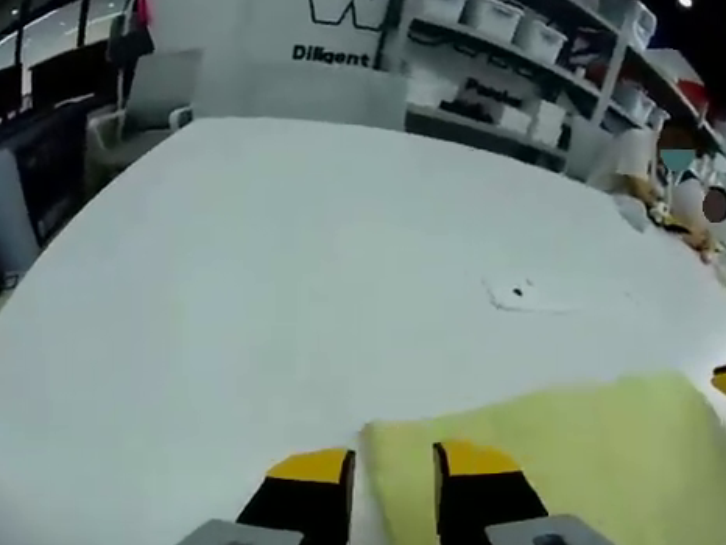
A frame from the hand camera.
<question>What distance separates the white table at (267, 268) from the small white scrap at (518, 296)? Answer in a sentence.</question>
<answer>The straight-line distance between the white table at (267, 268) and the small white scrap at (518, 296) is 22.6 centimetres.</answer>
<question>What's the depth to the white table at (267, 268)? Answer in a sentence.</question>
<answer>The distance from the camera to the white table at (267, 268) is 25.9 centimetres.</answer>
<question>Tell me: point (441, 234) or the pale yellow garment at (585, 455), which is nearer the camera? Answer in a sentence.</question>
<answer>Measured from the camera, the closer of point (441, 234) and the pale yellow garment at (585, 455) is the pale yellow garment at (585, 455).</answer>
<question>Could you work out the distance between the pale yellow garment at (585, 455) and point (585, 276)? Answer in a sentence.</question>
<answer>As the crow flies, the pale yellow garment at (585, 455) to point (585, 276) is 27.3 centimetres.</answer>
